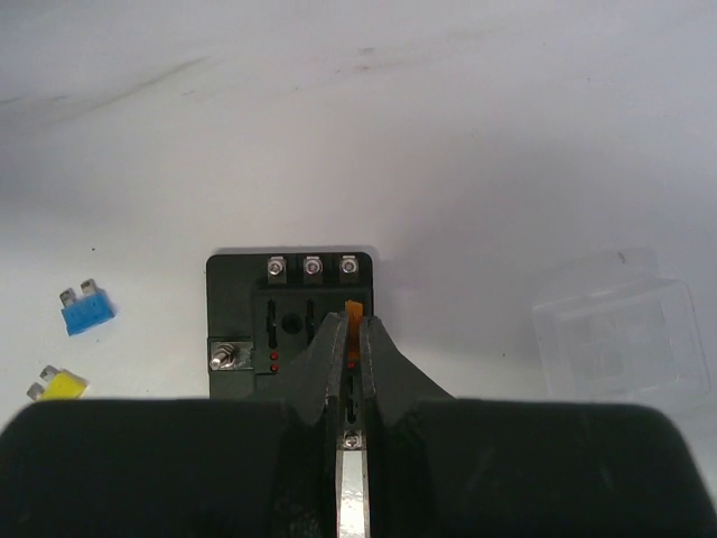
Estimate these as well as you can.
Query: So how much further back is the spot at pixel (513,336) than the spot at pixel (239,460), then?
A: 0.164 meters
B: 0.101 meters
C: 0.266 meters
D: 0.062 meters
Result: A: 0.164 meters
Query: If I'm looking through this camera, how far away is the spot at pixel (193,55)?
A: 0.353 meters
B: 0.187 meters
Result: B: 0.187 meters
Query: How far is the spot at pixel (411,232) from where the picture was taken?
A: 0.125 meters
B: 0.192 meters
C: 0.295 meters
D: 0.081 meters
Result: B: 0.192 meters
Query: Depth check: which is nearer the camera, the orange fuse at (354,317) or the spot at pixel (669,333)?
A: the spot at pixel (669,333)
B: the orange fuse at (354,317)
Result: B: the orange fuse at (354,317)
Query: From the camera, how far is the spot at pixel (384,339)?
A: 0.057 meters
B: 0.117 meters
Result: B: 0.117 meters
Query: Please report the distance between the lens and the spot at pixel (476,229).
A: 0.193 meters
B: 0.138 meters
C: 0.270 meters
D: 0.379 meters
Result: A: 0.193 meters
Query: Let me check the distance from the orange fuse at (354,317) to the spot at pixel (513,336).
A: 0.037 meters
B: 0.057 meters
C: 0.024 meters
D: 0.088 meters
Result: D: 0.088 meters
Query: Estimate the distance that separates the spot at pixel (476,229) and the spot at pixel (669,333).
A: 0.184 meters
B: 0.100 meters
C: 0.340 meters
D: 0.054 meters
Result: B: 0.100 meters
